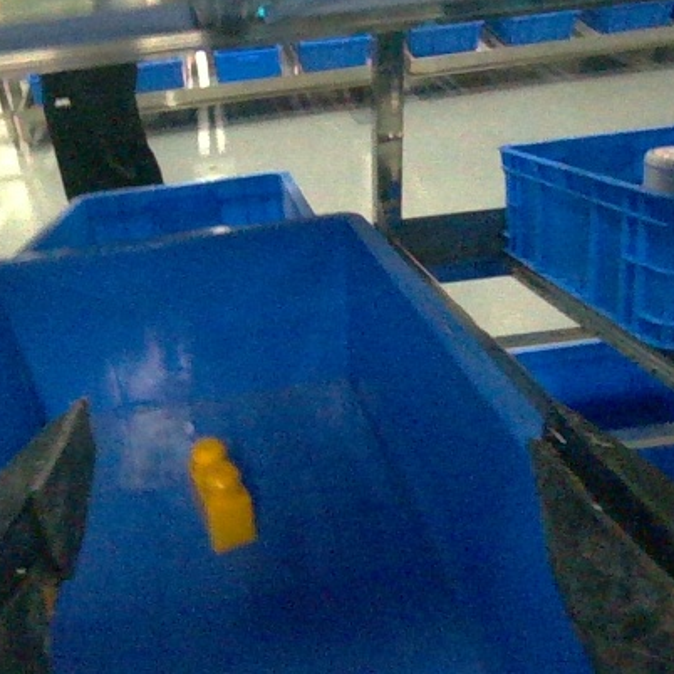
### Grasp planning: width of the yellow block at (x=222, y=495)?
Best guess: 3.8 centimeters.

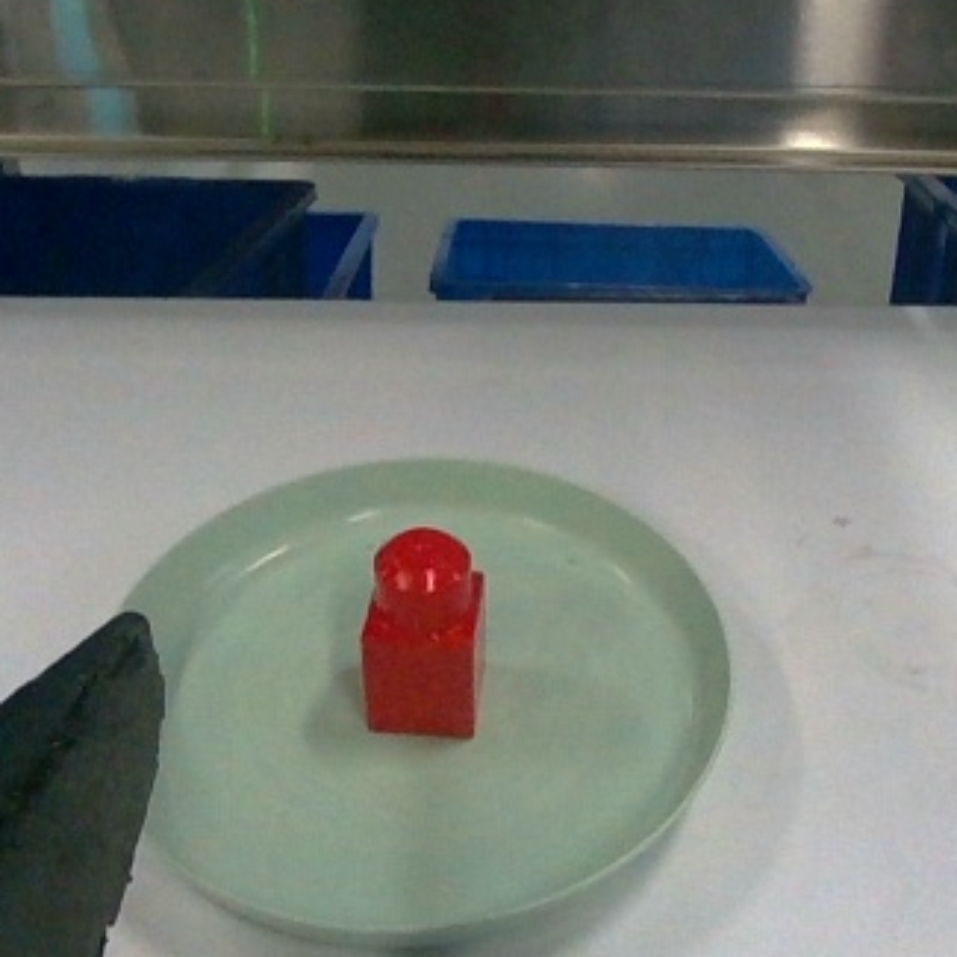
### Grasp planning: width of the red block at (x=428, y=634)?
Best guess: 3.2 centimeters.

